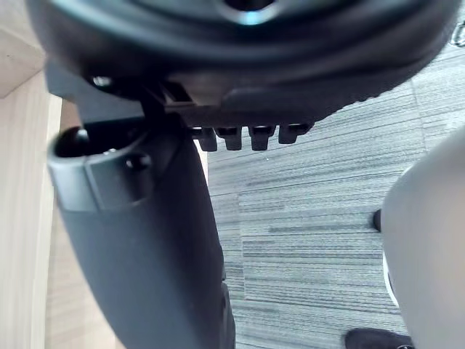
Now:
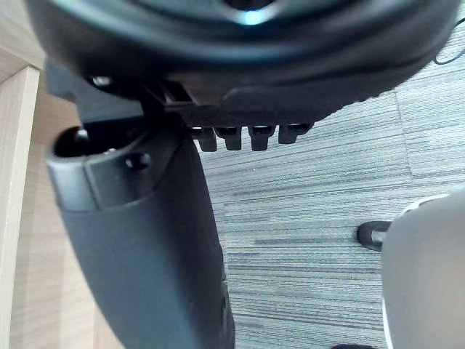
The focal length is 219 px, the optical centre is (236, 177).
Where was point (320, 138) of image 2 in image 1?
[333, 125]
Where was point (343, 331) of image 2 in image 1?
[359, 315]
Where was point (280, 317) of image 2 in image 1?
[296, 302]
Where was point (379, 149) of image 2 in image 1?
[395, 134]
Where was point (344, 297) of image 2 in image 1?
[360, 282]
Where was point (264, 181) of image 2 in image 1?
[277, 170]
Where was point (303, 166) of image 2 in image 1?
[317, 154]
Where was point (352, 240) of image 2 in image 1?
[368, 226]
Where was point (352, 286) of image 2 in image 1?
[368, 272]
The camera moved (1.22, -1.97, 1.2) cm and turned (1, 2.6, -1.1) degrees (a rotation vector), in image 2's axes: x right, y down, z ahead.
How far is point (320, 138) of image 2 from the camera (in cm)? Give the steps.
Same point in image 1: (333, 125)
Lens distortion: small
Corrected for the turn = (333, 125) rotated by (-1, -2.6, 1.1) degrees = (322, 132)
Disparity in y = 132 − 138 = -6 px, too small to triangulate
Estimated depth ≈ 62.0 cm
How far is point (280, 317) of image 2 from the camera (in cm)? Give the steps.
Same point in image 1: (296, 302)
Lens distortion: small
Corrected for the turn = (296, 302) rotated by (-1, -2.6, 1.1) degrees = (284, 307)
Disparity in y = 307 − 317 = -10 px
Pixels from centre = 307 − 177 = 130 px
Depth = (focal length × move down − pixels from centre × move ahead) / disparity = (219 × (-1.97) − 130 × 1.2) / (-10) = (-431.43 − 156) / (-10) = -587.43 / (-10) = 58.7 cm
